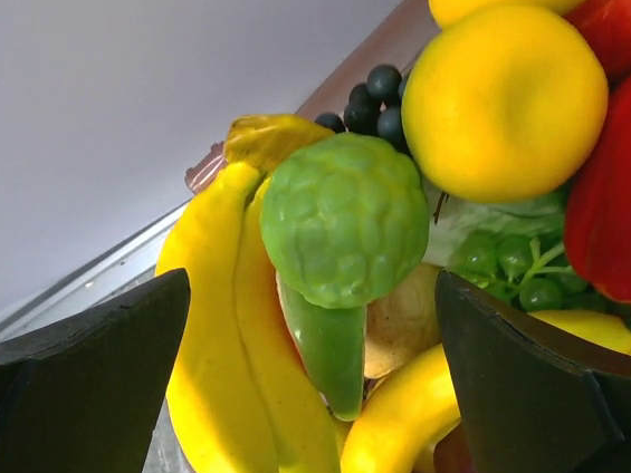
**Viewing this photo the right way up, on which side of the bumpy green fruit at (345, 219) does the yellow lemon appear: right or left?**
right

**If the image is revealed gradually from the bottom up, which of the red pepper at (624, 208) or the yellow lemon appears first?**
the red pepper

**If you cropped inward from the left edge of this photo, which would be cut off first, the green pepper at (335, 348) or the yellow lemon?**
the green pepper

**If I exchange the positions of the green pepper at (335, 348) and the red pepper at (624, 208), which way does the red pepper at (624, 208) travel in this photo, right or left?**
left

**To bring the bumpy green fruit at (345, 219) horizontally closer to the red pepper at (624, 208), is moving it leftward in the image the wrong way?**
yes

